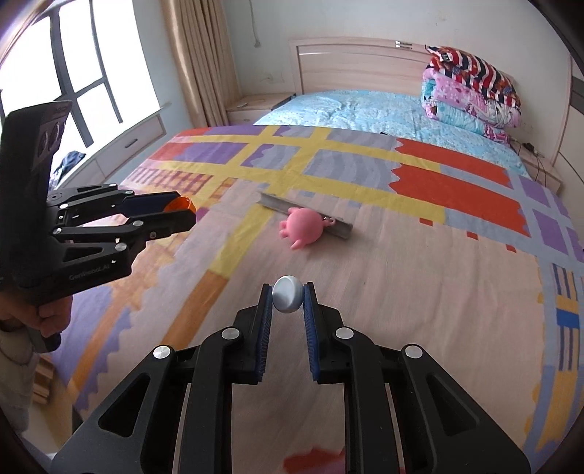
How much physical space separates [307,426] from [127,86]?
2221mm

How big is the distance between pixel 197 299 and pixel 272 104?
68.23 inches

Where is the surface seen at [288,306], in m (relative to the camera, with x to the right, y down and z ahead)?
(-0.002, 0.036, 0.114)

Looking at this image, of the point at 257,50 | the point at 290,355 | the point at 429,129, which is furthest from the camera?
the point at 257,50

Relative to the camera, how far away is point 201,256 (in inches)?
7.50

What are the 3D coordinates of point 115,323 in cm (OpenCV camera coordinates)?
(-17.0, 8.2, 15.4)

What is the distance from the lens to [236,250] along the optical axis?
0.619 feet

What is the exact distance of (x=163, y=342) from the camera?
0.463 ft

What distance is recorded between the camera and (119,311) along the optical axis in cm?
16.2

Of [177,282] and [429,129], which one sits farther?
[429,129]

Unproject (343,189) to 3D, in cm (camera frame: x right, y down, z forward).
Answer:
(5.2, -4.9, 21.8)

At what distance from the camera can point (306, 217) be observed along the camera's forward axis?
171 millimetres

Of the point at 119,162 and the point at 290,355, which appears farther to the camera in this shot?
the point at 119,162

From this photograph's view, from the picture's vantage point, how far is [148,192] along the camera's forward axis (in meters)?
0.285

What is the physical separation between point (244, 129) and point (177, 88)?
4.861 feet

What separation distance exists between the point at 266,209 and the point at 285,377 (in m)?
0.151

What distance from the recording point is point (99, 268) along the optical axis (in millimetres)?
83

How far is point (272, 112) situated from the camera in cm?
126.8

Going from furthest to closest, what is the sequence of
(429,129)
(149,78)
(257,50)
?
1. (257,50)
2. (149,78)
3. (429,129)

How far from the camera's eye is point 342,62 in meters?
1.297

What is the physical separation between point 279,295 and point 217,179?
200 mm

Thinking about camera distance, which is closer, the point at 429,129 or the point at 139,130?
the point at 429,129

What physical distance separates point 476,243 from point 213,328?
0.232 metres
